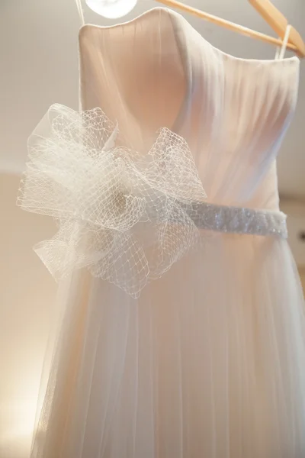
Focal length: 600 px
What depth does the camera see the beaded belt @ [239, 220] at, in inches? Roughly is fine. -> 38 in.
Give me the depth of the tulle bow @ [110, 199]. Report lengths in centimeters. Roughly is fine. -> 84 cm.
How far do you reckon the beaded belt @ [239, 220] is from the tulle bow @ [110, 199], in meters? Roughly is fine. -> 0.23 m.
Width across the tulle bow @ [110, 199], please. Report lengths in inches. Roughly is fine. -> 11 in.
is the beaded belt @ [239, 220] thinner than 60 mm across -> Yes.
